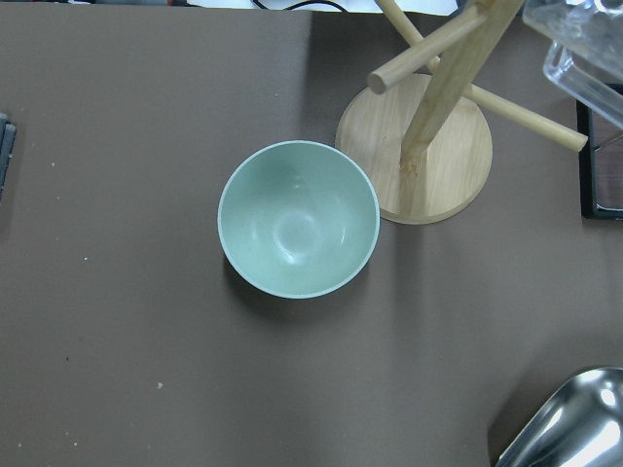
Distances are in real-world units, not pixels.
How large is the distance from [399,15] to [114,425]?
15.97 inches

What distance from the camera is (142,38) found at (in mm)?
469

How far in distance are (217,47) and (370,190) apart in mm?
232

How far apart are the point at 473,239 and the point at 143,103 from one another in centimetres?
35.2

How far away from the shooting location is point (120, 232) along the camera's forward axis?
43.1cm

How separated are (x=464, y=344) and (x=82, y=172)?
0.400 m

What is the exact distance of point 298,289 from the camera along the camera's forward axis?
37.9 centimetres

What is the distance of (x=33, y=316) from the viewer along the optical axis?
1.371 ft

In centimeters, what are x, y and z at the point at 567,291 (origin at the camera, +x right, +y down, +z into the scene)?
(23.5, 5.5, 41.5)

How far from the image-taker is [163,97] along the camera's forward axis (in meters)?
0.456

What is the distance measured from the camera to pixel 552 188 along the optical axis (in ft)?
1.422

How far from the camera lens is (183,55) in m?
0.464

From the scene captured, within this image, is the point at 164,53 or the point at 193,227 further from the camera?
the point at 164,53

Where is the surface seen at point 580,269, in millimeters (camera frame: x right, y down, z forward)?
(250, 34, 419)

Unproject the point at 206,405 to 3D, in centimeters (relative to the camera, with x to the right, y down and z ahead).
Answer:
(-9.4, 15.5, 40.1)

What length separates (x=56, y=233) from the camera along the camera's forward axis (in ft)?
1.418

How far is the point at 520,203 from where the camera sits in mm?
431

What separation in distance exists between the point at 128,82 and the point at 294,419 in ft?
1.209

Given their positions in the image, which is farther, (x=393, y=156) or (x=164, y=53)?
(x=164, y=53)

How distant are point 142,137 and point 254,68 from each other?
0.435ft
